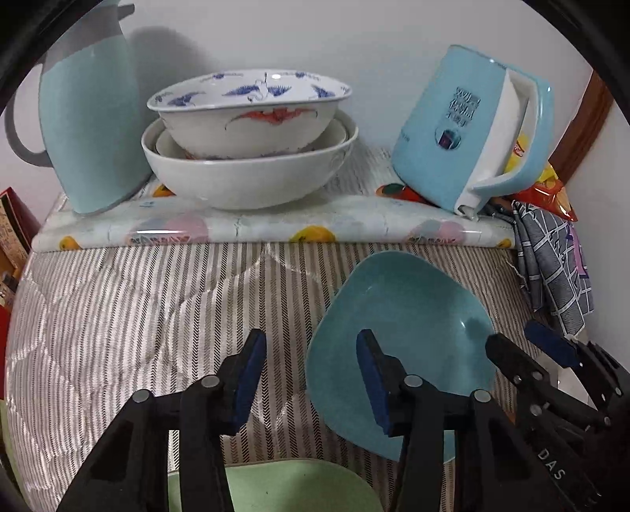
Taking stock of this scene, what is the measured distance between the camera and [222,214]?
0.181 metres

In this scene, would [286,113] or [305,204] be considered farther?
[305,204]

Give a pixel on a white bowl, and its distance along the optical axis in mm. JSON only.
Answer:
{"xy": [244, 181], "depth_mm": 141}

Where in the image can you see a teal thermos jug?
[87,129]

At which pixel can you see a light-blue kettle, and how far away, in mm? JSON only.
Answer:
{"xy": [471, 133], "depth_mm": 171}

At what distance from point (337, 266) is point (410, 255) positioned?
0.195 ft

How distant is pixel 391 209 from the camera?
0.210 m

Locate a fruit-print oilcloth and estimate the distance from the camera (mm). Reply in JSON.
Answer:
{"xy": [256, 228], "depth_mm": 182}

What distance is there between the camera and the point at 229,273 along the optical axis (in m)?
0.178

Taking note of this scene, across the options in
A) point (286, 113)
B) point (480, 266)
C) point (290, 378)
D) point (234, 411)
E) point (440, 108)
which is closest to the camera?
point (234, 411)

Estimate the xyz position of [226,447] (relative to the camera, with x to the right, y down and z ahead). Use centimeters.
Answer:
(-5.3, 11.0, 11.7)

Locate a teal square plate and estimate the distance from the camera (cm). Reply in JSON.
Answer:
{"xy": [413, 314], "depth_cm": 17.6}

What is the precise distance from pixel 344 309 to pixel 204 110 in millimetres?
158

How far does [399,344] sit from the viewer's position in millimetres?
165

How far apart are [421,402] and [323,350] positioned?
0.084 m

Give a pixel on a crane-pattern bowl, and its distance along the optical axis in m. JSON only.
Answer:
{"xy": [247, 114], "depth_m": 0.118}

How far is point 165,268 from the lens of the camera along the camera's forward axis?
170 millimetres

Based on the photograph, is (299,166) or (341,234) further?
(341,234)

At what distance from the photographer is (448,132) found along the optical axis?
7.36 inches

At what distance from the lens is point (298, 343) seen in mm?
161

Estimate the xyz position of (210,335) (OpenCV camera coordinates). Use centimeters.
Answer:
(-7.0, 4.2, 15.3)

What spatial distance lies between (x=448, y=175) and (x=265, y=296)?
224mm

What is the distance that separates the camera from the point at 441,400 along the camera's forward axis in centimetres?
6.4
